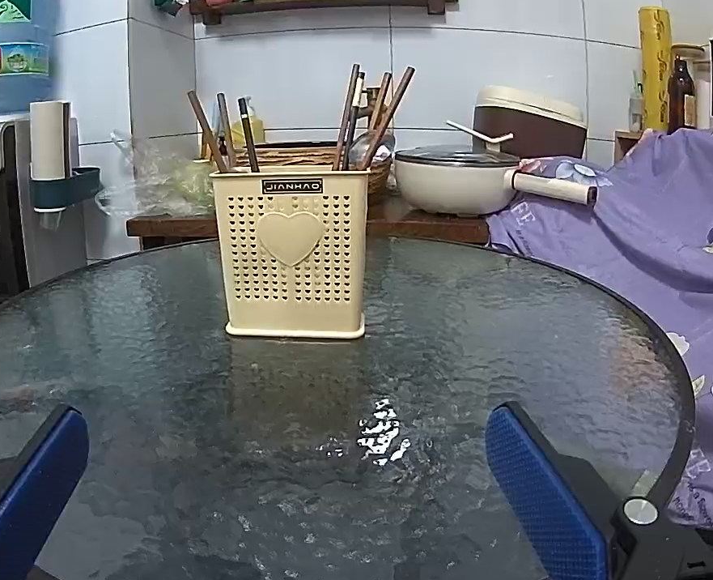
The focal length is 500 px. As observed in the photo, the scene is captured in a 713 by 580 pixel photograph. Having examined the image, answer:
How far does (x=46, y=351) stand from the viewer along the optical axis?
0.416 metres

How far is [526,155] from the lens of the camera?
113.5 centimetres

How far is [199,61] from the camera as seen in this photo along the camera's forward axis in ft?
4.428

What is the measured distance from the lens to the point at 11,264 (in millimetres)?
874

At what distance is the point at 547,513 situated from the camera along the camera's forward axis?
0.089 m

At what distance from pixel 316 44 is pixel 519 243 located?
83.5cm

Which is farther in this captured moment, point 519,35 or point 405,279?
point 519,35

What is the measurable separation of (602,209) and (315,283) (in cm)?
68.7

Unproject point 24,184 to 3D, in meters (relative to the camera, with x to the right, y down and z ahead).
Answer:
(-0.687, -0.217, 0.857)

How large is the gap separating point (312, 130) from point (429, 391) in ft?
3.820

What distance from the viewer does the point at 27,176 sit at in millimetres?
862

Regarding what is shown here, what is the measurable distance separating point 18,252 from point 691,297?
1.296 m

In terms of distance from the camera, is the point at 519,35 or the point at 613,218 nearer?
the point at 613,218

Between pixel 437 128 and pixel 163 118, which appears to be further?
pixel 437 128

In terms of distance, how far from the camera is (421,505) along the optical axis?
26.1cm

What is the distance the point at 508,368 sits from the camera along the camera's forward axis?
41.9cm

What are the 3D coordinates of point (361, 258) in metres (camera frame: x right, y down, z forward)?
(0.004, -0.028, 0.449)

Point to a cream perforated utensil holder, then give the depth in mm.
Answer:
(296,266), 449 mm
